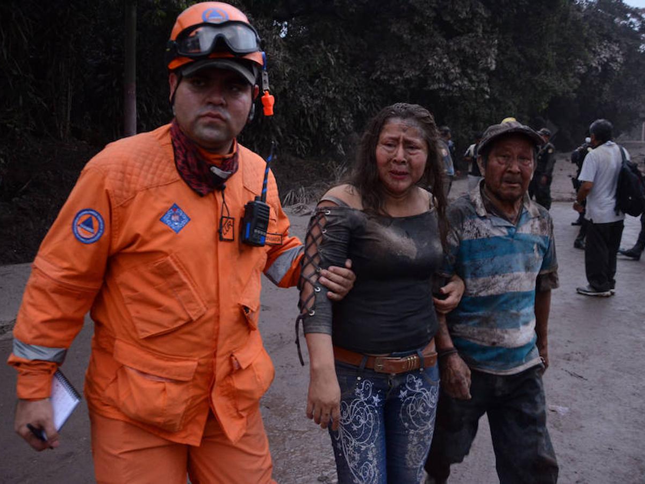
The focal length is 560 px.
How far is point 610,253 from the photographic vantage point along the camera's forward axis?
267 inches

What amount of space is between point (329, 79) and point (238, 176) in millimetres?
12861

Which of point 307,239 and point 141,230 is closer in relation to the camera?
point 141,230

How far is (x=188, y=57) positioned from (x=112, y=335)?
0.94 meters

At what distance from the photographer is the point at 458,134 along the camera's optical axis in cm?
1688

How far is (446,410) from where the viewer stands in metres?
2.52

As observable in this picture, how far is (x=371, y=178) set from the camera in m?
2.18

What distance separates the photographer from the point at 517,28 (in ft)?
57.5

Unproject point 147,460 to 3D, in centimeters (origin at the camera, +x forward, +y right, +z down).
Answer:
(179, -56, 70)

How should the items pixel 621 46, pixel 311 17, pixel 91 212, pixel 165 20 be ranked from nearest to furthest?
pixel 91 212
pixel 165 20
pixel 311 17
pixel 621 46

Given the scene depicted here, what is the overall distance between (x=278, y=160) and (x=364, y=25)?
5.12 m

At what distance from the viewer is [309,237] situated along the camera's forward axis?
2138 millimetres

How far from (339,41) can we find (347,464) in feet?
47.7

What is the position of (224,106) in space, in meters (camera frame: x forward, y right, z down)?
(1.88, -0.33, -0.45)

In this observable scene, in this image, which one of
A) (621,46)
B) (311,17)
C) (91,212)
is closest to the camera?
(91,212)

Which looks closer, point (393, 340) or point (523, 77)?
point (393, 340)

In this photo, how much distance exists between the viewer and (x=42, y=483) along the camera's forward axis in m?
2.90

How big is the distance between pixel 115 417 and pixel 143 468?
0.60ft

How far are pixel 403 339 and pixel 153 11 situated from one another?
23.6 ft

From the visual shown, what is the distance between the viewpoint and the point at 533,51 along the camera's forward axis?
17.5 metres

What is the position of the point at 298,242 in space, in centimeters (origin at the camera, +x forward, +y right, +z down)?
(238, -10, 0)

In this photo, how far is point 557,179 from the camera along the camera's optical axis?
19.1m

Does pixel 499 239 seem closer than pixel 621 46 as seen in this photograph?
Yes
